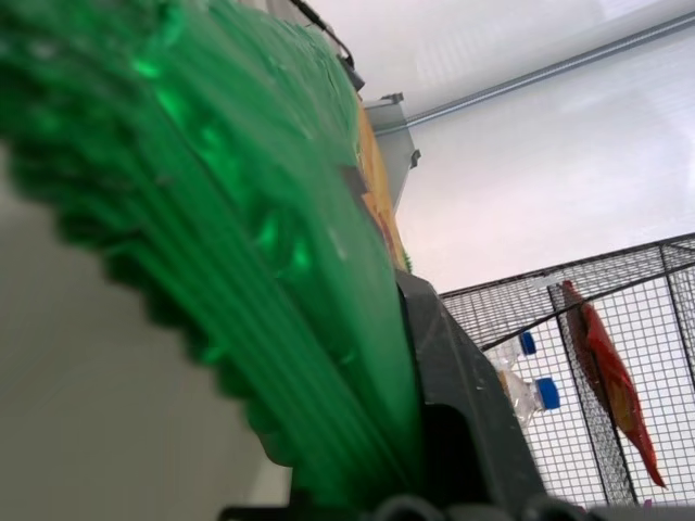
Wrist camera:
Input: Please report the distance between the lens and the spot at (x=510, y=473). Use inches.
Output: 2.4 in
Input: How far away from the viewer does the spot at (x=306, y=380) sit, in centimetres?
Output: 6.8 cm
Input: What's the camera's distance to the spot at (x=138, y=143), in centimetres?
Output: 6.7 cm
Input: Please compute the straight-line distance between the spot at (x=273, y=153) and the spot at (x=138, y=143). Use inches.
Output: 0.8 in
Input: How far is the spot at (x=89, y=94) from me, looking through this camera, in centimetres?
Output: 6.7 cm
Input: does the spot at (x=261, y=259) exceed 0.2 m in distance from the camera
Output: No
